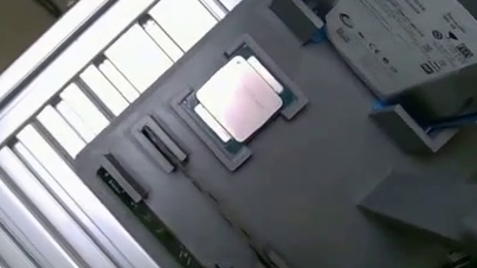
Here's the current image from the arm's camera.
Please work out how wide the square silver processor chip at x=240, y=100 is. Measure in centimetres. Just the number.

4.2

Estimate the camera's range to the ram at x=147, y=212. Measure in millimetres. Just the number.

289

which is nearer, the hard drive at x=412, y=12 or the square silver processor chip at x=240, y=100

hard drive

